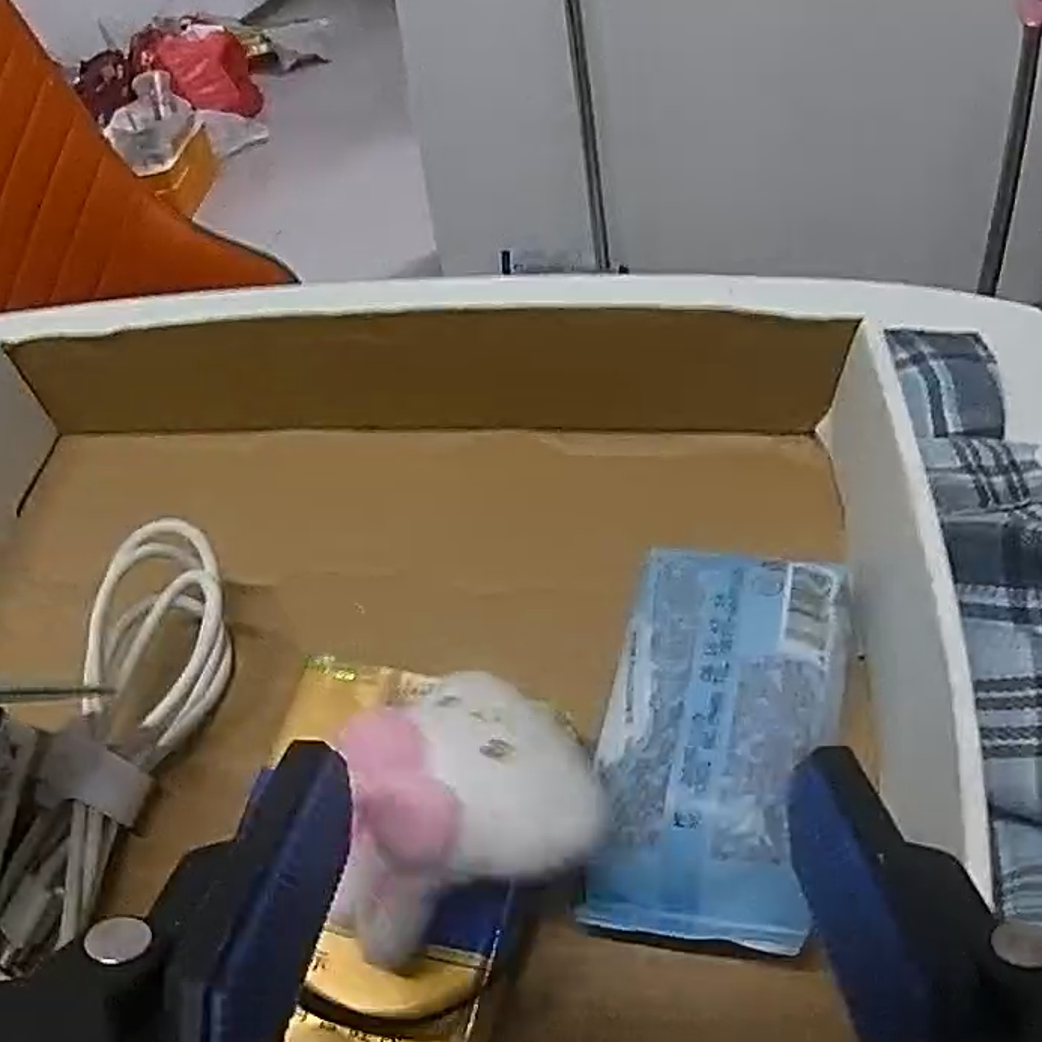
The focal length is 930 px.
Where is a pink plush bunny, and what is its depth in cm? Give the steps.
Position in the image: (468, 784)
Edge pixels: (382, 708), (483, 879)
Size in pixels = sqrt((483 - 382)^2 + (879 - 708)^2) = 199 px
Actual size: about 3.2 cm
Depth = focal length * actual size / size in pixels = 930 * 3.2 / 199 = 15.0 cm
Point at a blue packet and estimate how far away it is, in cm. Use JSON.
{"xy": [734, 648], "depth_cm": 16.8}
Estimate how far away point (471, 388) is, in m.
0.23
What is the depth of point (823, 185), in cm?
120.7
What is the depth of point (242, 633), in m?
0.21
